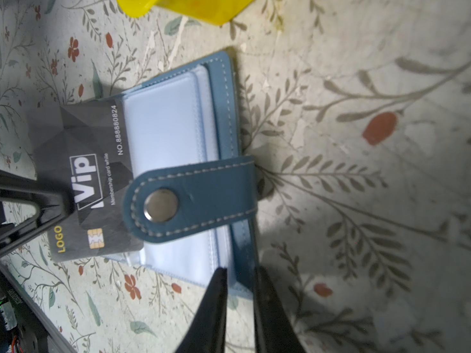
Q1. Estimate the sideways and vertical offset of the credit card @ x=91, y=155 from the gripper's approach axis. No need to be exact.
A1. Move 9 centimeters to the left and 3 centimeters up.

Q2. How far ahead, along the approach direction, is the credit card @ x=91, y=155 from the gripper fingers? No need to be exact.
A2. Roughly 5 centimeters.

